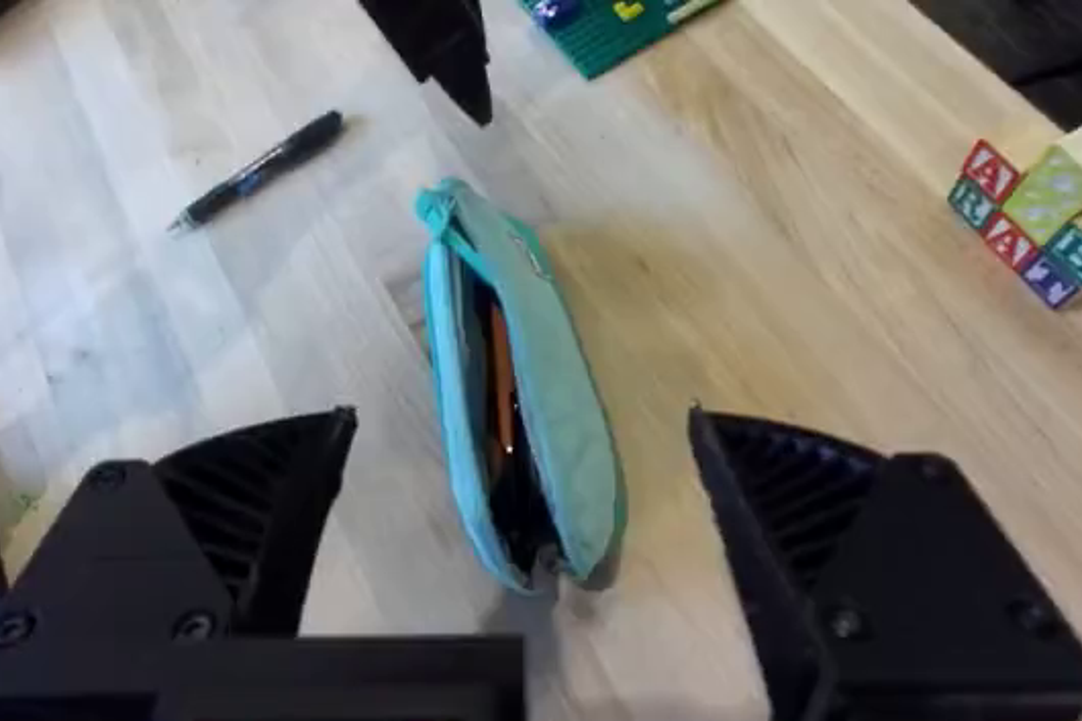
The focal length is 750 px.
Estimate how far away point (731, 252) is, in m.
0.460
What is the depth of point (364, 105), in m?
0.551
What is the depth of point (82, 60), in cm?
61.6
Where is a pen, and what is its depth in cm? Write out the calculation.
Position in the image: (309, 141)
Endpoints: (168, 229), (341, 121)
Span in pixels = √((341 - 168)² + (229 - 121)²) = 204 px
True span ≈ 14.7 cm
Depth = focal length · true span / span in pixels = 750 · 14.7 / 204 = 54.0 cm
